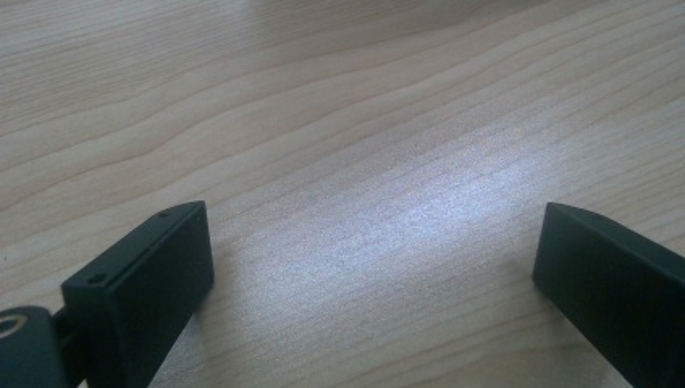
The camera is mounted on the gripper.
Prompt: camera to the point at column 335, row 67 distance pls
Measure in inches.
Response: 6.9 inches

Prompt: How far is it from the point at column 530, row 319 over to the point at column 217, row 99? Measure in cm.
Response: 15.7 centimetres

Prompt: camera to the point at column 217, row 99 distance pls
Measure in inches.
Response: 6.5 inches

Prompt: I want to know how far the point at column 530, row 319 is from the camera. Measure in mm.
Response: 114 millimetres

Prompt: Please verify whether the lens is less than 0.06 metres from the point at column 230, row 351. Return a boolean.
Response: false

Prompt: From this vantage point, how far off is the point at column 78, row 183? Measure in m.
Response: 0.144 metres

